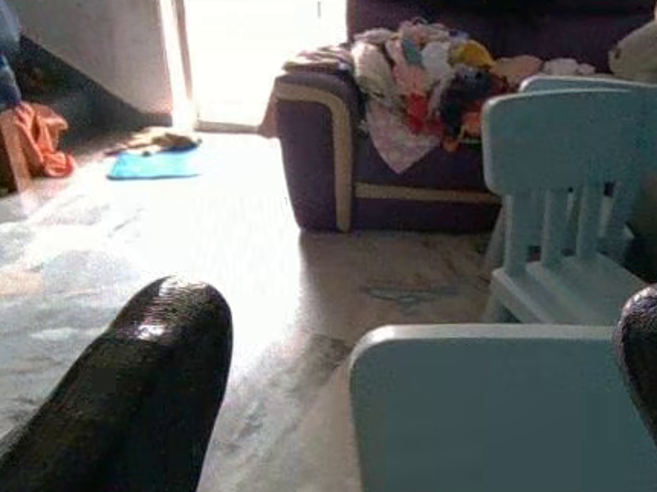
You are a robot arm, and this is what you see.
Camera distance of the point at (x=553, y=307)? Report lengths in m.
Answer:
1.162
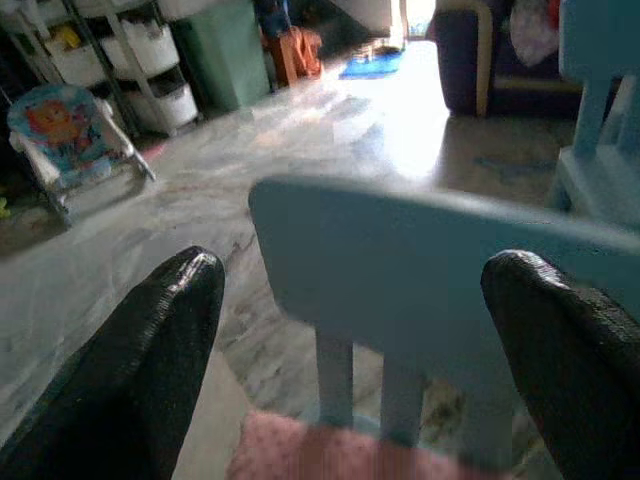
Camera distance of the point at (x=337, y=334)? Report lengths in m.
Answer:
0.468
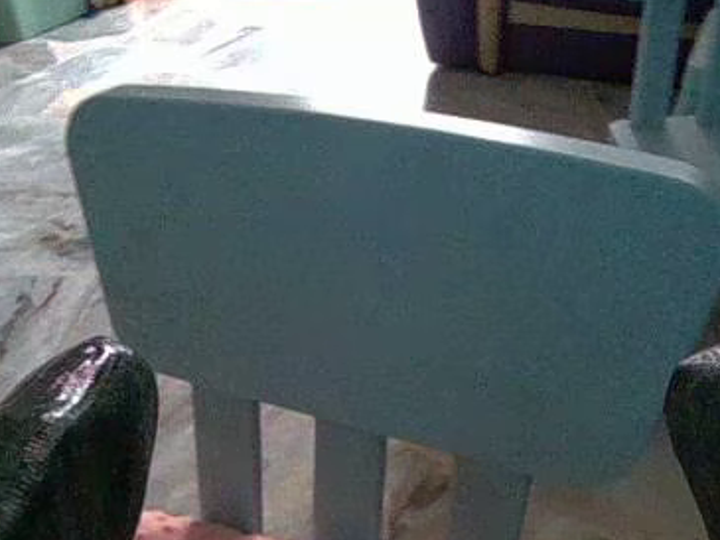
Camera distance of the point at (x=494, y=351)? Report lengths in m.
Answer:
0.431
